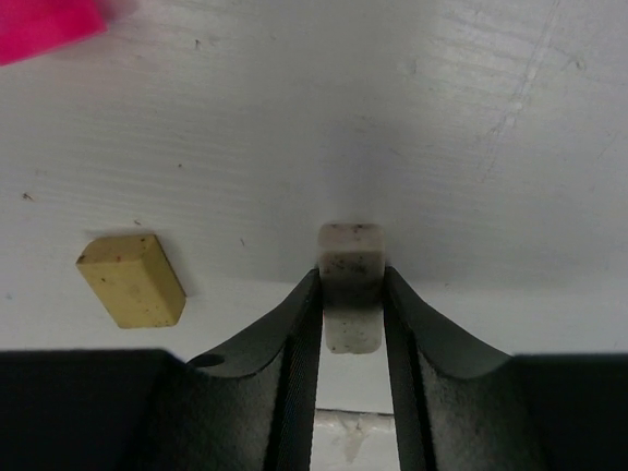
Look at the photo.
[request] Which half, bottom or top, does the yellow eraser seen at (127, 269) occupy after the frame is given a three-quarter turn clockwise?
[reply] Bottom
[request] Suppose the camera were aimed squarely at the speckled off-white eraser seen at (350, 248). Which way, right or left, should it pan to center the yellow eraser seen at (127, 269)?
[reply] Left
